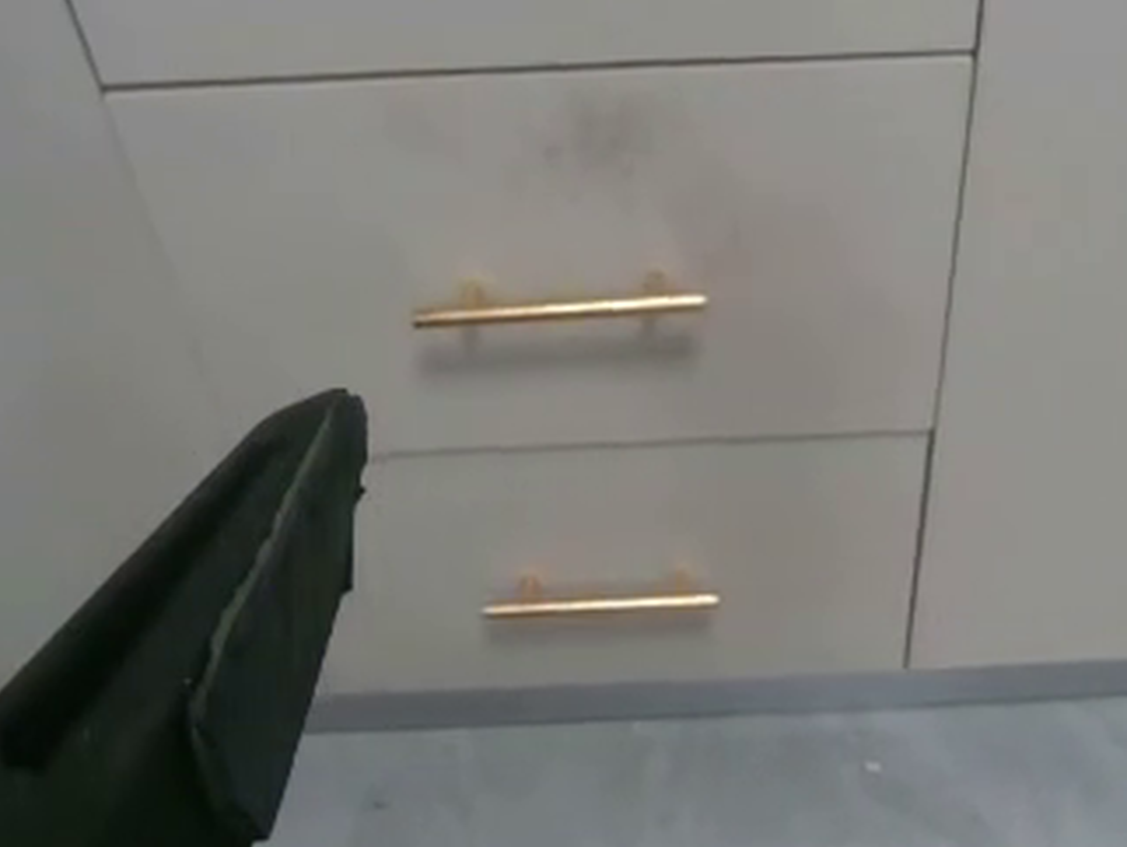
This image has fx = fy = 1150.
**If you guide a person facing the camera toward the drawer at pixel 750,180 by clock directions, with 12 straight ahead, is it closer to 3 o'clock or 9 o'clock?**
9 o'clock

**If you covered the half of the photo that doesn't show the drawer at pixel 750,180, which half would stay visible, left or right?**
right

